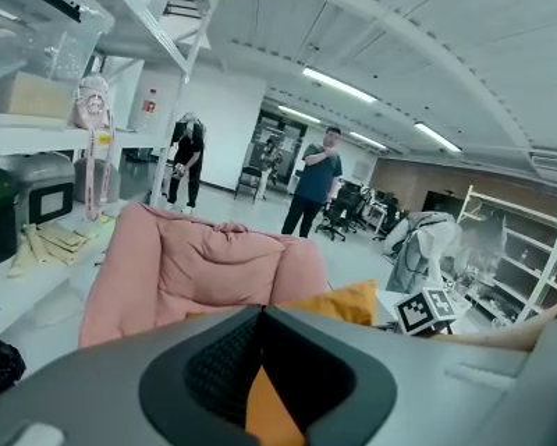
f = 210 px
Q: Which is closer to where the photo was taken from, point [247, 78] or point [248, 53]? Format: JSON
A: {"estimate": "point [248, 53]"}
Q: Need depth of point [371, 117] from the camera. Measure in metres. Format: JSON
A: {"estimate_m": 4.34}
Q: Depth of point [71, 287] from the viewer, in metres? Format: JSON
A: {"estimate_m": 0.46}
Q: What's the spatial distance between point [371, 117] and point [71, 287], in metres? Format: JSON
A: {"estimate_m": 5.46}
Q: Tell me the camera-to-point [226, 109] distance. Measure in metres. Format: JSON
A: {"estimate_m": 4.13}
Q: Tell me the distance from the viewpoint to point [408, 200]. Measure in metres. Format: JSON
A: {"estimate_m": 4.55}
